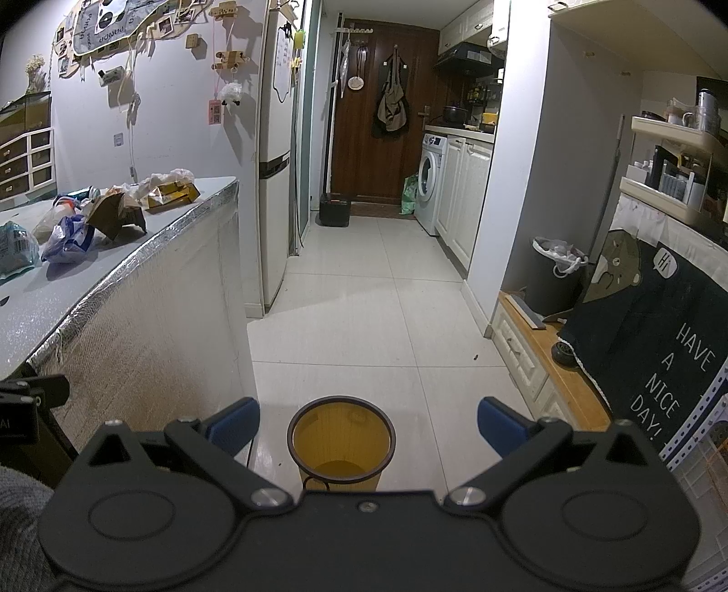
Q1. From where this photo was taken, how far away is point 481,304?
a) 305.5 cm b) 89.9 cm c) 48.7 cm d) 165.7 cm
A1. d

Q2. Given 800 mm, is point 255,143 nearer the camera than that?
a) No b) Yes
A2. a

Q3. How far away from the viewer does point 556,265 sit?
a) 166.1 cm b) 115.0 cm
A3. b

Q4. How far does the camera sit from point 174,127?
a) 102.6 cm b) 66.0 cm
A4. a

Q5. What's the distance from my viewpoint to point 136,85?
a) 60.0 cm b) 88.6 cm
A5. b

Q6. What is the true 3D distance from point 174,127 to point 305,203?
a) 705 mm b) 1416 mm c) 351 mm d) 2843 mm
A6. b

